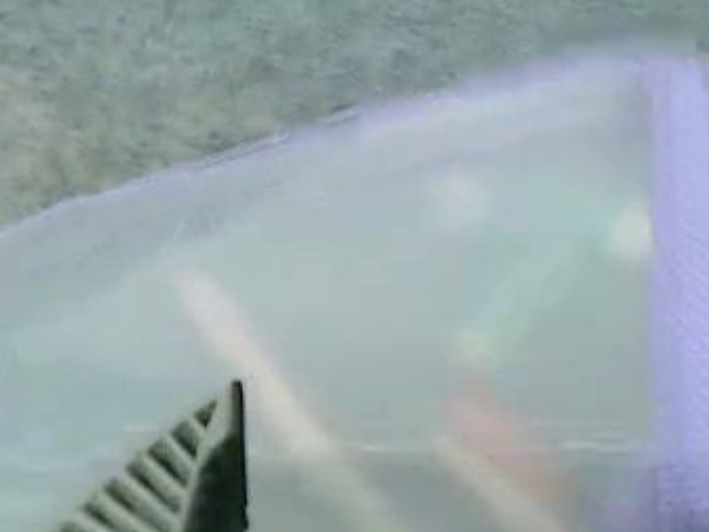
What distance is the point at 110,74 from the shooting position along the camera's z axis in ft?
1.137

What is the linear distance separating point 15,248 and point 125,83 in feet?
0.290

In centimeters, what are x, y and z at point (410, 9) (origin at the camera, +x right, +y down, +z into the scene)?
(2.4, -11.0, 40.8)

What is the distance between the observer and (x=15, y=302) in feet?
0.891

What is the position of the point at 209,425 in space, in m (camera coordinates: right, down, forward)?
(-0.017, 0.019, 0.114)

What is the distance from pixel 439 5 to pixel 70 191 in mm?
189

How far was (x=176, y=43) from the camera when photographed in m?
0.364

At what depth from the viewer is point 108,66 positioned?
0.348 m

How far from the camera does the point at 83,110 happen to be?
0.333 meters

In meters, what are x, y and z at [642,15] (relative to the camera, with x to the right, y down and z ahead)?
(0.131, -0.114, 0.440)

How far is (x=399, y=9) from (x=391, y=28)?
14mm

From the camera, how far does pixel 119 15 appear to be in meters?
0.367

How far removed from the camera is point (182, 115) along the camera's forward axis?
0.342 meters

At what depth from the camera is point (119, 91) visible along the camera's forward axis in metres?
0.342

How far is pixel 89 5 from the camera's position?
366 mm

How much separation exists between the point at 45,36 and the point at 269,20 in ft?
0.289
